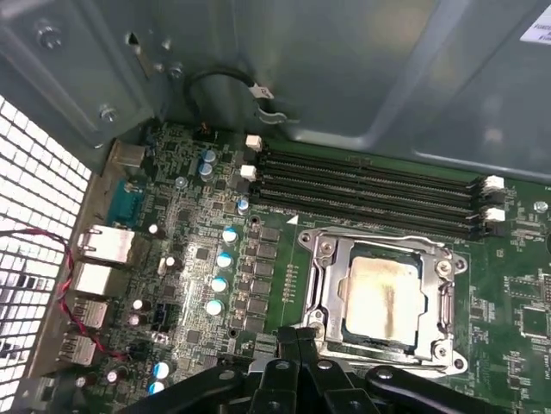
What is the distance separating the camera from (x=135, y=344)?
17.5 centimetres

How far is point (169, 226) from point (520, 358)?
0.21 metres

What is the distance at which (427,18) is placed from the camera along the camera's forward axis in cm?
12.6

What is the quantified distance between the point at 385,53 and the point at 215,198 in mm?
122

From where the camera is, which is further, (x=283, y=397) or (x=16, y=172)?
(x=16, y=172)

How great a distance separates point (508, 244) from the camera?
0.685 ft

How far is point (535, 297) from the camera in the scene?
20.0cm

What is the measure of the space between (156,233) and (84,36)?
0.354 feet

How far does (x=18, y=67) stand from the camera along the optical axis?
11.5 centimetres

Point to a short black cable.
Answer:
[225, 72]

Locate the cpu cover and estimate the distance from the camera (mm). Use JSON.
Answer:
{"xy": [326, 294], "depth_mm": 191}

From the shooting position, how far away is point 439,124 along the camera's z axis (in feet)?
0.61

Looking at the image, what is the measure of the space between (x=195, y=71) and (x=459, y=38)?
120 millimetres

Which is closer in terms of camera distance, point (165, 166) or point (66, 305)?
point (66, 305)

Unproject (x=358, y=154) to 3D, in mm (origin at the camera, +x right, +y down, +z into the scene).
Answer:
(55, -36, 222)

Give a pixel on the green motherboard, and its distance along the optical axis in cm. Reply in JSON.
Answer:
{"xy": [199, 234], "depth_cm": 20.4}

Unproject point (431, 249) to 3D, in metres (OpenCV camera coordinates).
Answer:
(0.095, 0.023, 0.203)

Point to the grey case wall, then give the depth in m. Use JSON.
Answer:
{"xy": [344, 70], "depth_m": 0.161}

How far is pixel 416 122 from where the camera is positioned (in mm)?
187

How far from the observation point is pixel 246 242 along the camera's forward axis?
0.669 ft
